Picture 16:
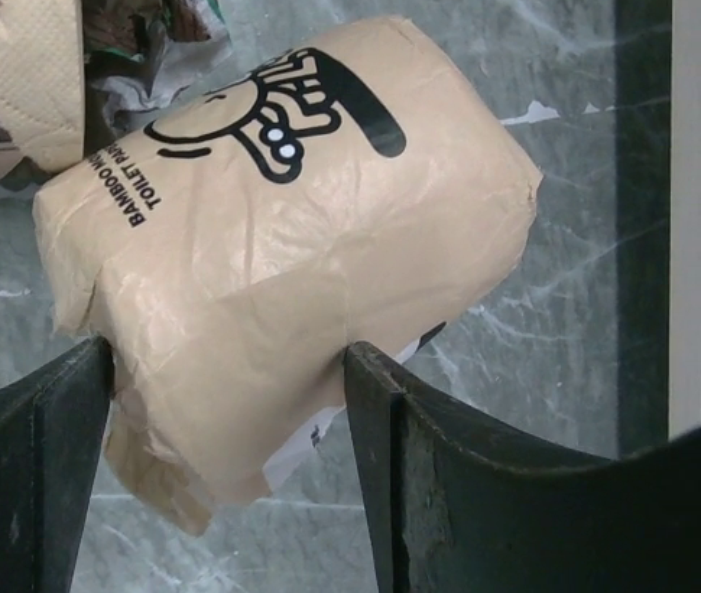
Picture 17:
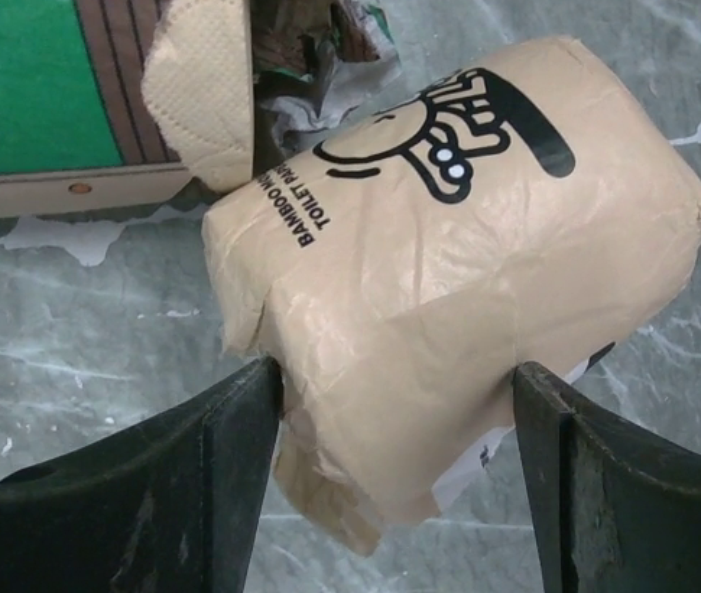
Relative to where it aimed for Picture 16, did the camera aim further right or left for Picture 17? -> Left.
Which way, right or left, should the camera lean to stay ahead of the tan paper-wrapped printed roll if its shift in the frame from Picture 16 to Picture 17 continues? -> Right.
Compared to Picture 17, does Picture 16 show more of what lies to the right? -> Yes.
